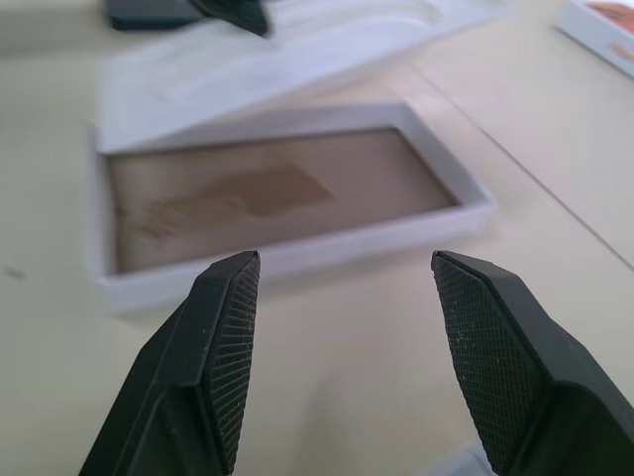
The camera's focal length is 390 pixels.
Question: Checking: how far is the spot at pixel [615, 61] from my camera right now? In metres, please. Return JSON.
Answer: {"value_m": 0.419}

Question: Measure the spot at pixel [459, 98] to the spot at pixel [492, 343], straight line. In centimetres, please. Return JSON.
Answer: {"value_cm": 30.9}

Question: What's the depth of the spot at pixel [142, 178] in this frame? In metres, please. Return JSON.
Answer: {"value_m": 0.210}

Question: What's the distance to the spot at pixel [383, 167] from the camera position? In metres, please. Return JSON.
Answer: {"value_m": 0.254}

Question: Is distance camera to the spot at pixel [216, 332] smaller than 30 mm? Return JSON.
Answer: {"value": false}

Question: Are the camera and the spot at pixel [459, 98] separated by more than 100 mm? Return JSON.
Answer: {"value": true}

